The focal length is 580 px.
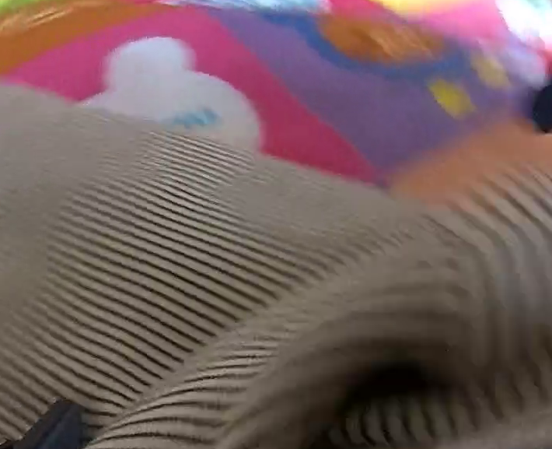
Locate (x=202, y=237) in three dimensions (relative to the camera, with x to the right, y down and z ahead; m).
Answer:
(-0.023, 0.004, 0.186)

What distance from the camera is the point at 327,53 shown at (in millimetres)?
340

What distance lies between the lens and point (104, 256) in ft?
0.59

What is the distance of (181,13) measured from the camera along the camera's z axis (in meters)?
0.37

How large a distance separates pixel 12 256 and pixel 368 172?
0.549 ft

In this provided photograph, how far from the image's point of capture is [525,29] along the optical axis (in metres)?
0.45

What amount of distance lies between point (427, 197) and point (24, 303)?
0.596ft

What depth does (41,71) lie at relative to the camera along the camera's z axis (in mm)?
332

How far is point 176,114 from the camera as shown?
30.4 cm

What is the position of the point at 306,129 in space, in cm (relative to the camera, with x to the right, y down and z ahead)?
(1.6, -4.9, 29.9)

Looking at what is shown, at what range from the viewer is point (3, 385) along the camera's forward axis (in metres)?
0.14

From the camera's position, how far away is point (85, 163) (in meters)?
0.21

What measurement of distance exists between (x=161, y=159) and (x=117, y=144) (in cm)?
2.1

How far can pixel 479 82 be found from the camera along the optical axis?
32.4cm

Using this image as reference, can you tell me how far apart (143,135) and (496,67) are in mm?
226

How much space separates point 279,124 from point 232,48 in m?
0.07

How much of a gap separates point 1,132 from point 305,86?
16.6 cm

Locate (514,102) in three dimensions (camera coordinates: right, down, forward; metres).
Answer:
(0.140, -0.072, 0.315)
